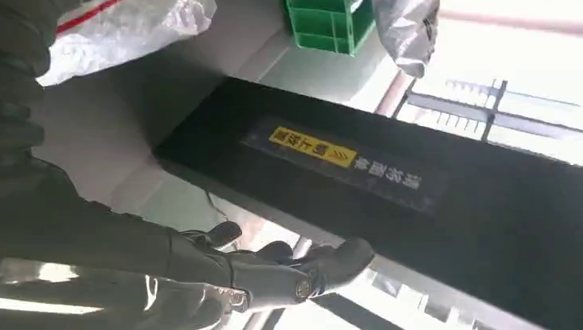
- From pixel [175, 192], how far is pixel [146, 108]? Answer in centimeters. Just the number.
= 14.8
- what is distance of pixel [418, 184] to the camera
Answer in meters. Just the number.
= 0.290
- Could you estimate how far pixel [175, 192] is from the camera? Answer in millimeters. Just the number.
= 468
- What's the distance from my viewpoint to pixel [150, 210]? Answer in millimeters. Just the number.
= 438
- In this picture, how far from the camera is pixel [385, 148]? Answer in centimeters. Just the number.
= 32.0
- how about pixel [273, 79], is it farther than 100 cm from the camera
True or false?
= False
